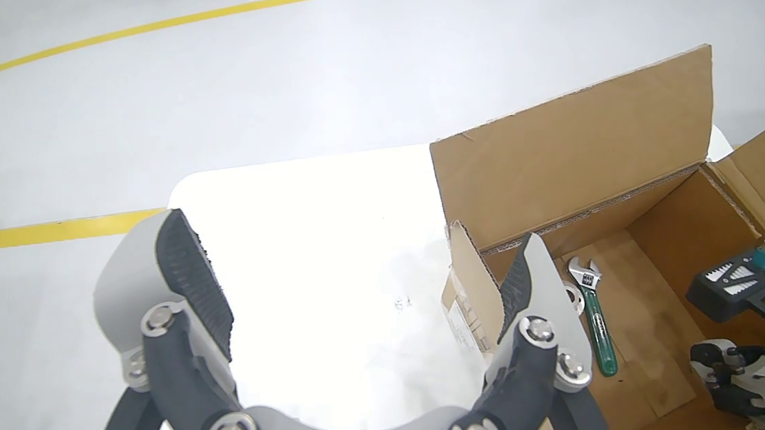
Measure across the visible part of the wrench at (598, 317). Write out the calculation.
True size ≈ 13.5 cm
Endpoints: (583, 267), (615, 371)
Apparent size = √((615 - 583)² + (371 - 267)²) = 109 px
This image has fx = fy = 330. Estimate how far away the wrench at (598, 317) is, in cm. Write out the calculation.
Depth = focal length × true size / apparent size = 330 × 13.5 / 109 = 40.9 cm
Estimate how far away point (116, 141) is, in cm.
154.2
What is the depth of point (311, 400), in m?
0.424
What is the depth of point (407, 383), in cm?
42.1
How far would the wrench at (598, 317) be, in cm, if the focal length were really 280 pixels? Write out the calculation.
Depth = focal length × true size / apparent size = 280 × 13.5 / 109 = 34.7 cm
